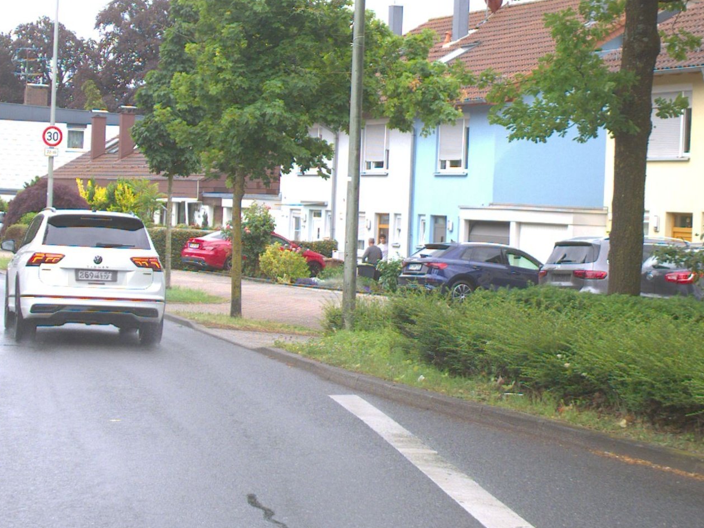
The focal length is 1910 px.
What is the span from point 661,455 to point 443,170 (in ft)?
134

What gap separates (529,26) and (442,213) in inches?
279

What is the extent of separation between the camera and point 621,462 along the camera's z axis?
1237 cm

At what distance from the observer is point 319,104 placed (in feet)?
102

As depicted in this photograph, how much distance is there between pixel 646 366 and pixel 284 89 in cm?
1739

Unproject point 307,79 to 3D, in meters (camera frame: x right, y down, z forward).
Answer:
(-0.71, -2.91, 30.33)

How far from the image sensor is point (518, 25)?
187 ft

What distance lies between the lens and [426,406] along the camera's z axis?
51.9ft

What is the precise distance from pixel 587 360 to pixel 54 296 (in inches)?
377

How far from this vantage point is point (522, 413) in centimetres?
1418

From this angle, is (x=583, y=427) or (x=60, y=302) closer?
(x=583, y=427)

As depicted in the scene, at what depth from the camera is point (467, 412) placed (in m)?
15.0

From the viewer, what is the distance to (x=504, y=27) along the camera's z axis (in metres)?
58.1

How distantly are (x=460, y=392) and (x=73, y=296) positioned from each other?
25.2 feet

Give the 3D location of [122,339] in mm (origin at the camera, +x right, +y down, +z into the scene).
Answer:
(-2898, 950, 24091)

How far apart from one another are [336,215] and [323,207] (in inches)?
36.1

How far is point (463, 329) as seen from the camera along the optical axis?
16629 millimetres

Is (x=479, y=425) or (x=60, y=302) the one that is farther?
(x=60, y=302)

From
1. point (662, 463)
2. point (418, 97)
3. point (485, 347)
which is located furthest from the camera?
point (418, 97)

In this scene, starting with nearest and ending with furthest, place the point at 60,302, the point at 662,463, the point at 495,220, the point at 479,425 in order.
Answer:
the point at 662,463 → the point at 479,425 → the point at 60,302 → the point at 495,220

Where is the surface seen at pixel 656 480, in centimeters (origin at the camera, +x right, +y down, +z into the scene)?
(184, 130, 1159)

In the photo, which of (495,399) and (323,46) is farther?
(323,46)

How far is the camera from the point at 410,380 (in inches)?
663
